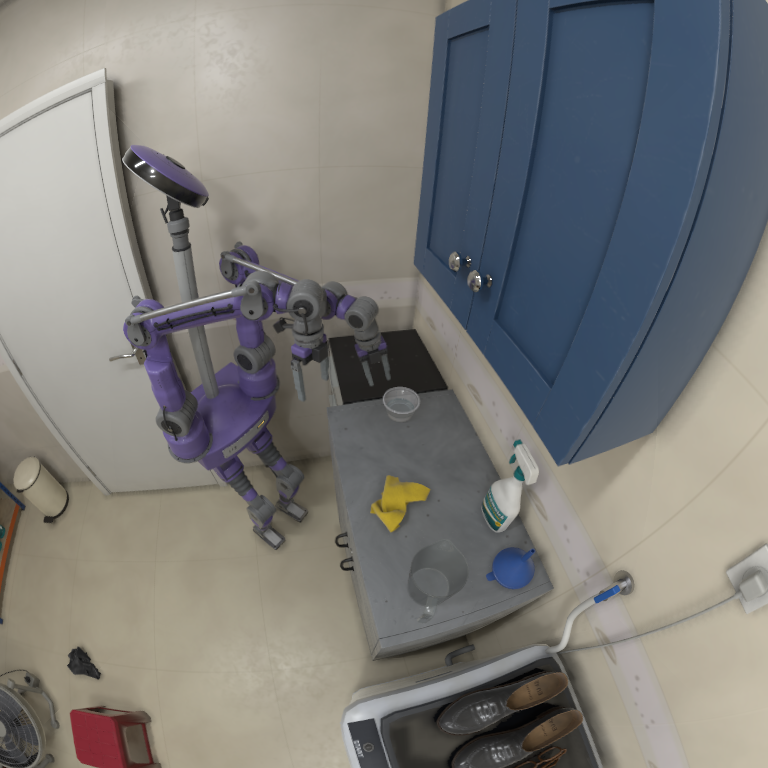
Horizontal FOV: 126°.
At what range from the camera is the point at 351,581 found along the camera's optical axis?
1.508 meters

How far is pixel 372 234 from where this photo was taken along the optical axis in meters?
1.231

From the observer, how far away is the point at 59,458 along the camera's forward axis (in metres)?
1.503

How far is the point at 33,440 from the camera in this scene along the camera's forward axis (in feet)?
4.433

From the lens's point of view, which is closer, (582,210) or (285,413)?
(582,210)

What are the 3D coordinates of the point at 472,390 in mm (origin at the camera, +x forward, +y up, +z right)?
(1082, -21, 280)

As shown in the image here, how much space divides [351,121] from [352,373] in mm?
907

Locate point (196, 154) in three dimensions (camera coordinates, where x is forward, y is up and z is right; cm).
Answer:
(85.4, 75.1, -61.3)

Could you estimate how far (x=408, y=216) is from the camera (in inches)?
47.75

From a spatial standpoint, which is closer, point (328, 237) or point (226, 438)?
point (226, 438)

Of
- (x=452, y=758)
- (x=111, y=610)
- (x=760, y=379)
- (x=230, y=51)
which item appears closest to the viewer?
(x=760, y=379)

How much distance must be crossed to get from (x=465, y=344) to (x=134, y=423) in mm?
1529

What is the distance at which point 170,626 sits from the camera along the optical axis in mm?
1192

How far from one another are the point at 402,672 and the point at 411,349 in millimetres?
1444

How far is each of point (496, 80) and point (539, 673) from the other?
111.6cm

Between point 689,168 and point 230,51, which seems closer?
point 689,168

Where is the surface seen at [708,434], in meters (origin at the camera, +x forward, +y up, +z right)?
(0.335, -0.071, 0.454)

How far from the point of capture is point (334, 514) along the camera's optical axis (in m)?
1.780

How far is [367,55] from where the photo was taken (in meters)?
0.766

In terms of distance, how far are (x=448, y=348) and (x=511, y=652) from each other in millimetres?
981

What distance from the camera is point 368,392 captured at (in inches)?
48.29

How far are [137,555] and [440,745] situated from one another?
5.862 feet

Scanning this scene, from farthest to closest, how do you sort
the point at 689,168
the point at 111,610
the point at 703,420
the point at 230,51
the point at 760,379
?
the point at 111,610
the point at 230,51
the point at 703,420
the point at 760,379
the point at 689,168
